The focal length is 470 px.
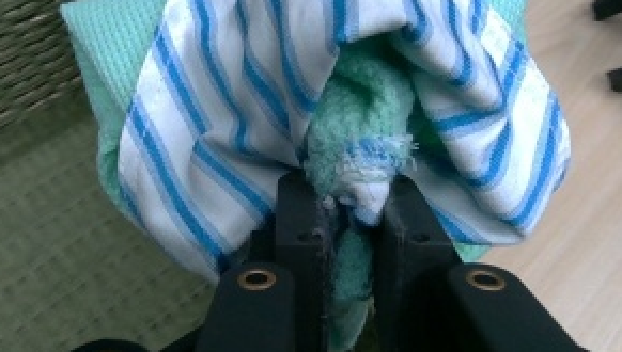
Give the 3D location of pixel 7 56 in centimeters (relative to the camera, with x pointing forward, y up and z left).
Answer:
(29.5, 7.8, 19.7)

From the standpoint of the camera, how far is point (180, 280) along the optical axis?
287 millimetres

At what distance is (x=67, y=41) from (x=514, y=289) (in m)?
0.34

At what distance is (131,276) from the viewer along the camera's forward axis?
0.29m

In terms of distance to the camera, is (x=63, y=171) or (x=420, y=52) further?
(x=63, y=171)

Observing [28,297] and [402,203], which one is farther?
[28,297]

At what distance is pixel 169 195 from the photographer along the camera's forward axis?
98 mm

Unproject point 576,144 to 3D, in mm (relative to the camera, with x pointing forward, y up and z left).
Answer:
(364, 25, -206)

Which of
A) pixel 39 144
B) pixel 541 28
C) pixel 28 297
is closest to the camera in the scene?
pixel 28 297

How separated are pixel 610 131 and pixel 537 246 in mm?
130

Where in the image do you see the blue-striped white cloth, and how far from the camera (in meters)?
(276, 58), 0.090 meters

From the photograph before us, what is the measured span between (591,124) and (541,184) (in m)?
0.33

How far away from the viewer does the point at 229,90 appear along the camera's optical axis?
3.87 inches

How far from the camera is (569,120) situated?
0.38m

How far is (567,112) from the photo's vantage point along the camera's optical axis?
0.38 metres

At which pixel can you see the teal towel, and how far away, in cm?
(362, 103), 9.3 cm

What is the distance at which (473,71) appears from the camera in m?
0.09

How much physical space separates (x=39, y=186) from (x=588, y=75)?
17.42 inches

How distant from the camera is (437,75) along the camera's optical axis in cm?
8.7
